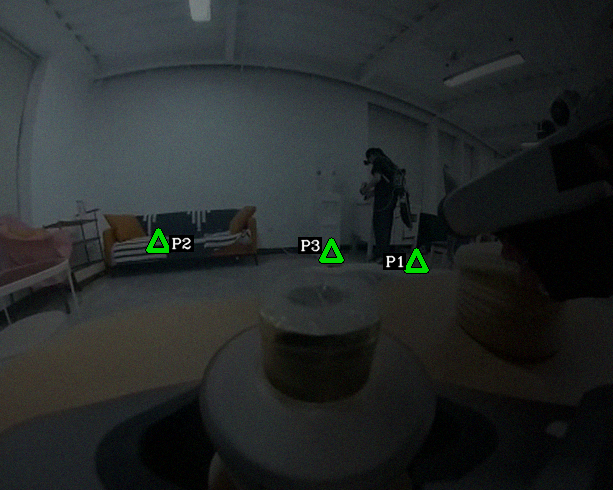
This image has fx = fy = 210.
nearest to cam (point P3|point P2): point P2
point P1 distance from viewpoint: 2.99 m
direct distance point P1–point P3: 1.40 m
